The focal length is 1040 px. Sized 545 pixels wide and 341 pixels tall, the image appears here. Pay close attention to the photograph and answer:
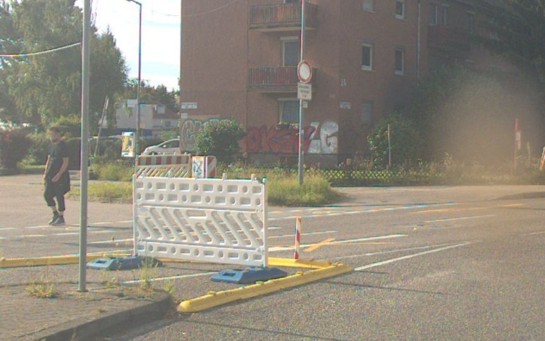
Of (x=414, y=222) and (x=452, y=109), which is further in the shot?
(x=452, y=109)

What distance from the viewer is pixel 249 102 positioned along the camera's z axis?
167 ft

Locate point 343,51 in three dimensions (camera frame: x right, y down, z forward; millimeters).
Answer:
(3334, -5274, 48196)

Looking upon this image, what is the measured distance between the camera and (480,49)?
5389cm

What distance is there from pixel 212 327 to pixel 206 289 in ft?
7.18

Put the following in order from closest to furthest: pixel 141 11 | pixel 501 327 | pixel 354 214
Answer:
pixel 501 327 → pixel 354 214 → pixel 141 11

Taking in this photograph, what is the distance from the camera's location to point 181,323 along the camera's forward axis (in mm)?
8784

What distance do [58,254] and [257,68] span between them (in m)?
36.3

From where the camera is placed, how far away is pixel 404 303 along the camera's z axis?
33.0 feet

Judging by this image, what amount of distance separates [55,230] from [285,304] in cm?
1074

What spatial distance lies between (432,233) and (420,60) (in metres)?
37.4

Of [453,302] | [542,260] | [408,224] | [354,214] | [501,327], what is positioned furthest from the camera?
[354,214]

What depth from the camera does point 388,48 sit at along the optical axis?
51.9 metres

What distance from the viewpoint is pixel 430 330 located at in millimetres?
8507

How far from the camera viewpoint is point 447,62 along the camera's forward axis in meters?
57.9

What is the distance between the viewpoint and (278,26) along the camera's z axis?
48.4 metres

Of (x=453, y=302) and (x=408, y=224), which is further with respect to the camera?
(x=408, y=224)

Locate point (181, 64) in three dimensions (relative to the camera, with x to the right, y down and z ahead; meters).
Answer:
(-4.56, -5.13, 53.09)

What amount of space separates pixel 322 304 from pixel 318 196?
1835cm

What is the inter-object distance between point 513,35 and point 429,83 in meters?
5.73

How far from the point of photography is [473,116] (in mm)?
48615

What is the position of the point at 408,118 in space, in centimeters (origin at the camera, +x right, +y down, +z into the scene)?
(705, -260, 5368)

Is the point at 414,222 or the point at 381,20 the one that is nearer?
the point at 414,222
